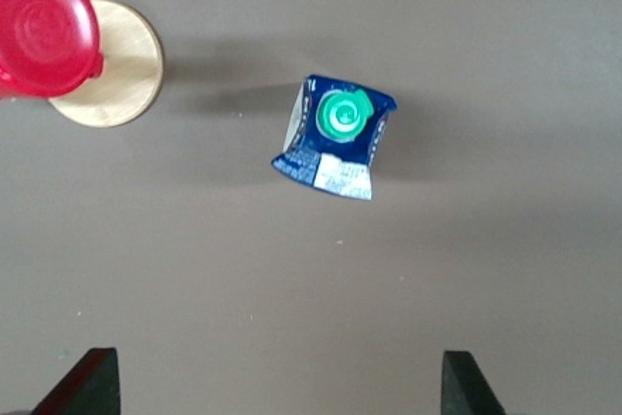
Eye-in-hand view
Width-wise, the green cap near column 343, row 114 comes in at 1.4 inches.
